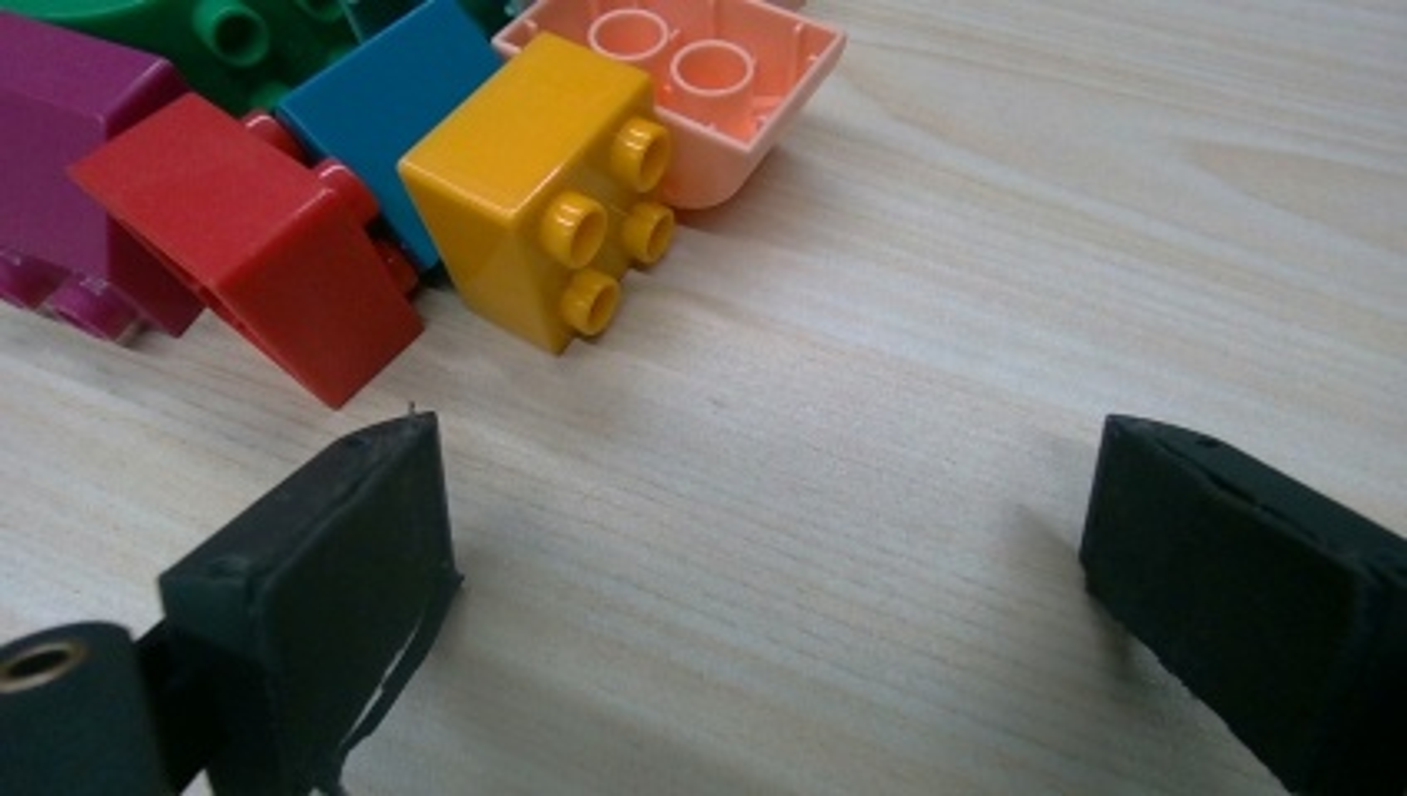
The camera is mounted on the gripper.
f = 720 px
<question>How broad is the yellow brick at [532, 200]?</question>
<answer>4 centimeters.</answer>
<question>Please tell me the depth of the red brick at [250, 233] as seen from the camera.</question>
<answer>9 centimeters.</answer>
